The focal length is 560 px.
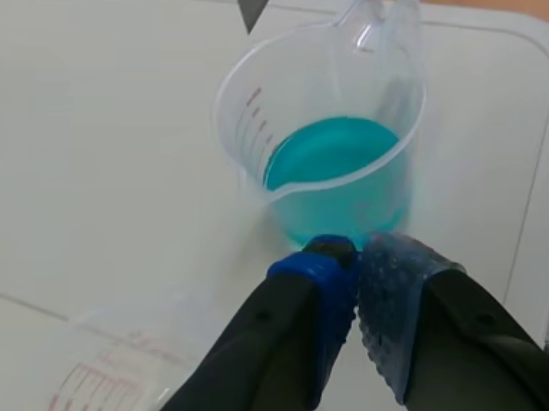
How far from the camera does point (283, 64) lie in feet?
0.942

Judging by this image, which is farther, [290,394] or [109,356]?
[109,356]

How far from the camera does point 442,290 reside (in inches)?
3.80

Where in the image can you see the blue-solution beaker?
(323,157)

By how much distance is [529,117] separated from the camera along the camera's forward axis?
0.319 meters

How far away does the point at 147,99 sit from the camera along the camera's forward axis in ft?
1.329

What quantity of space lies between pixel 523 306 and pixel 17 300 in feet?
0.942

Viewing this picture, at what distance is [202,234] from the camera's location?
0.335 m

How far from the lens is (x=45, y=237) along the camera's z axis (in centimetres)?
36.3

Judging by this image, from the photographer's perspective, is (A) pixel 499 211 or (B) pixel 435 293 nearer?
(B) pixel 435 293

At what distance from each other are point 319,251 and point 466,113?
0.246 m

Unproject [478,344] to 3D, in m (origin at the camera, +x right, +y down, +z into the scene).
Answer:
(0.030, 0.021, 0.081)

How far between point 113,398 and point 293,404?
22.9cm

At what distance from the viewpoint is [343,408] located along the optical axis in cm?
26.2

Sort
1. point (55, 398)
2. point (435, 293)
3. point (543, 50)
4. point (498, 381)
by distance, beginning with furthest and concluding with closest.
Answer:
1. point (543, 50)
2. point (55, 398)
3. point (435, 293)
4. point (498, 381)

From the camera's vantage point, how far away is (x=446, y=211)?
0.302 metres

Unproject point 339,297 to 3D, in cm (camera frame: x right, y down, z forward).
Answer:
(1.4, 1.9, 11.5)

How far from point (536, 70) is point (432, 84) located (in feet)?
0.204

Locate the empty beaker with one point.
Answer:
[116, 378]
